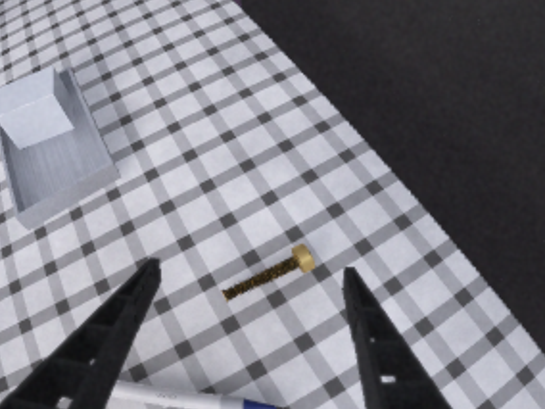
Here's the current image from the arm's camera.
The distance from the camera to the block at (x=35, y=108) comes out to 11.1in.
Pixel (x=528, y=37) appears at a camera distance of 10.0in.
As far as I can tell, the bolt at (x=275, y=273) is 9.3in from the camera.
